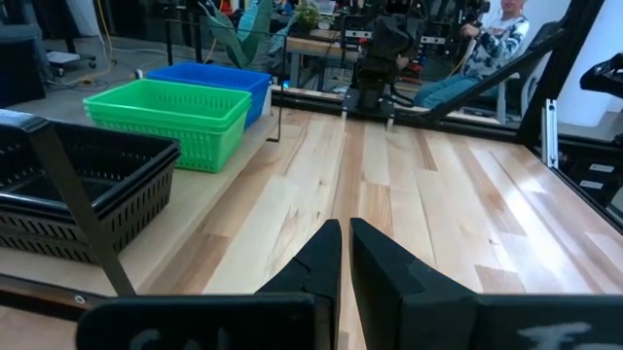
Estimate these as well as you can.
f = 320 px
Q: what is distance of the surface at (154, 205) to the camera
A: 28 centimetres
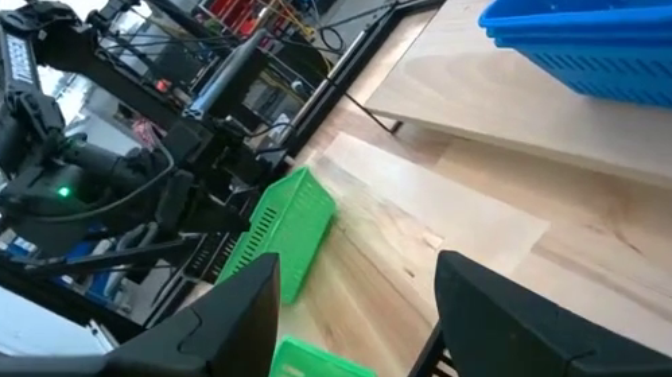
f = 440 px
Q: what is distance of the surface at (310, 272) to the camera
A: 48 centimetres
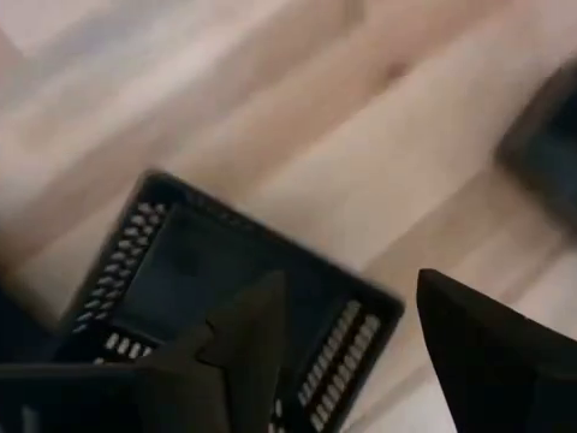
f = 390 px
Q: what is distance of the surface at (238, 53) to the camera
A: 27 centimetres
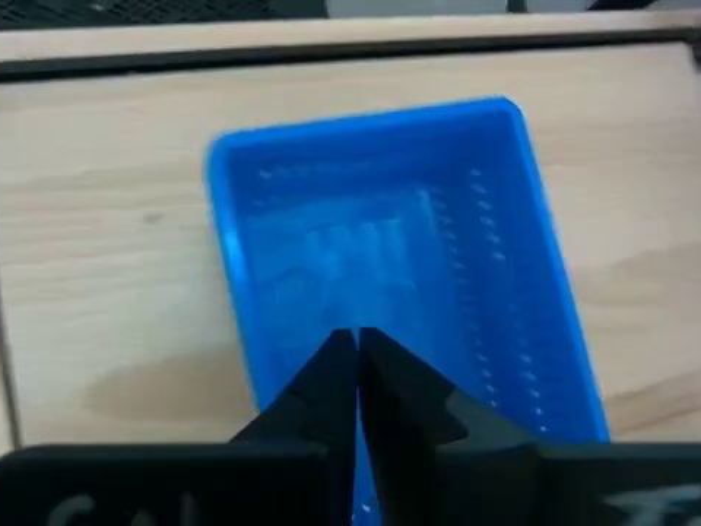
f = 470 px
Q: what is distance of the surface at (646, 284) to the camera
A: 29 centimetres
